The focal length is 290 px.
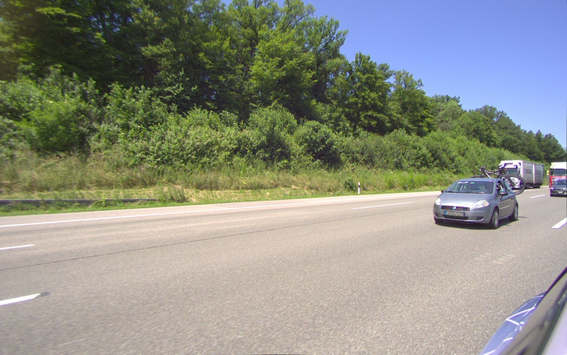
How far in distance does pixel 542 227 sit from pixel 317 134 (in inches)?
895

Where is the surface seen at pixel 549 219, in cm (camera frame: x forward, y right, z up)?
(1021, 938, -151)

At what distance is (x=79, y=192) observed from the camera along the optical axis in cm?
1557

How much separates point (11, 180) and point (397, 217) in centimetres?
1784

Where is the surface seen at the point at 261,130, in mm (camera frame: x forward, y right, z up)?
(26878, -1666, 3822)

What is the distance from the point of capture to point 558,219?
1005 centimetres

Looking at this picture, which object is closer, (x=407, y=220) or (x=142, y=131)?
(x=407, y=220)

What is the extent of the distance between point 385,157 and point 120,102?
30634 mm

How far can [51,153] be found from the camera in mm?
16752

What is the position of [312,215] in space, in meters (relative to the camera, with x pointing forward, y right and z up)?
(11.42, 1.29, -1.54)

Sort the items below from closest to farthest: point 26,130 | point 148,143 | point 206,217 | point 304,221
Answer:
point 304,221 < point 206,217 < point 26,130 < point 148,143

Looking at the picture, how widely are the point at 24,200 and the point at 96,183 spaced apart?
376cm

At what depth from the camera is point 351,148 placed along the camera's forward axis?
113ft

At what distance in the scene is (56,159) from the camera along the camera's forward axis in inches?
663

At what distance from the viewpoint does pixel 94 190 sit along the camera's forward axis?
16121 millimetres

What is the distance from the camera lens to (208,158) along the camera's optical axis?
22.2 metres

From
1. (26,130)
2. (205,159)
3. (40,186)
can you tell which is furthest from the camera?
(205,159)

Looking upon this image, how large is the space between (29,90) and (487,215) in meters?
24.2

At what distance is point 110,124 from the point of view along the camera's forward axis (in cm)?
2021

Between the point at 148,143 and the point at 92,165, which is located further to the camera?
the point at 148,143

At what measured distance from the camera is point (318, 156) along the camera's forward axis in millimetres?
31683

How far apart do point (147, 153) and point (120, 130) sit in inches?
104

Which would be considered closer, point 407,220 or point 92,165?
point 407,220
